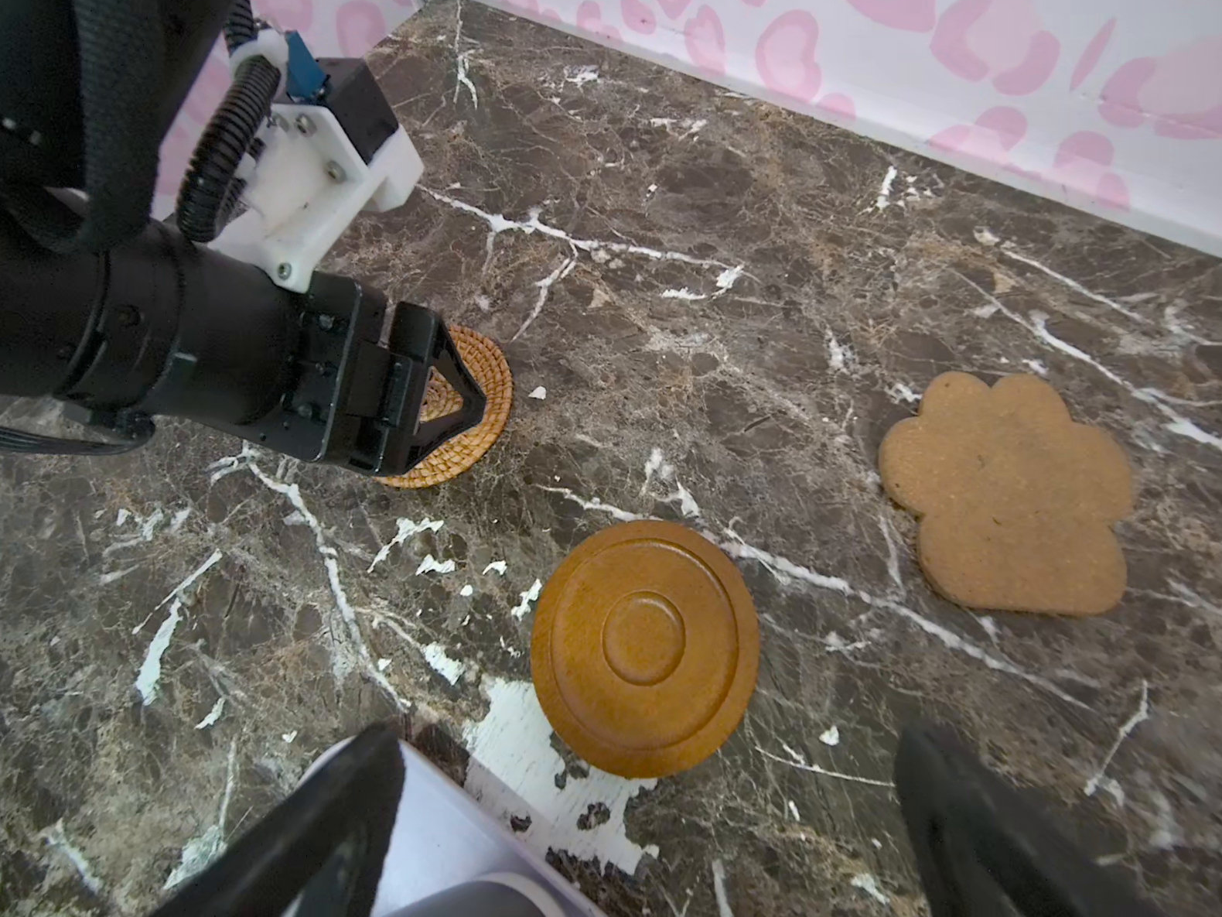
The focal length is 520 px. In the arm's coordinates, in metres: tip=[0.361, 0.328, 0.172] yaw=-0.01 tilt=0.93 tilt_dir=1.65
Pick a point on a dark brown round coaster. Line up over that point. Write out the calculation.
Dark brown round coaster: pixel (644, 648)
Spot straight below the gripper: (679, 735)
Error right in the picture ~ -0.015 m
Error up in the picture ~ 0.036 m
Picture right, in the arm's axes = (cos(yaw), sin(yaw)) = (cos(-0.01), sin(-0.01)) = (1.000, -0.010)
Picture up, in the arm's axes = (-sin(yaw), cos(yaw)) = (0.010, 1.000)
Move = error right * picture right + error up * picture up = -0.015 * (1.000, -0.010) + 0.036 * (0.010, 1.000) = (-0.015, 0.036) m
Target = tip + move = (0.361, 0.328) + (-0.015, 0.036) = (0.346, 0.364) m
Length of the move = sqrt((-0.015)**2 + 0.036**2) = 0.039 m
Lined up before the move (within 0.02 m)? 0.039 >= 0.02, so no
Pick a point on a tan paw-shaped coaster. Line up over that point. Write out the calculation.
Tan paw-shaped coaster: pixel (1008, 495)
Spot straight below the gripper: (679, 735)
Error right in the picture ~ 0.168 m
Error up in the picture ~ 0.100 m
Picture right, in the arm's axes = (cos(yaw), sin(yaw)) = (cos(-0.01), sin(-0.01)) = (1.000, -0.010)
Picture up, in the arm's axes = (-sin(yaw), cos(yaw)) = (0.010, 1.000)
Move = error right * picture right + error up * picture up = 0.168 * (1.000, -0.010) + 0.100 * (0.010, 1.000) = (0.169, 0.098) m
Target = tip + move = (0.361, 0.328) + (0.169, 0.098) = (0.530, 0.426) m
Length of the move = sqrt(0.169**2 + 0.098**2) = 0.195 m
Lined up before the move (within 0.02 m)? 0.195 >= 0.02, so no
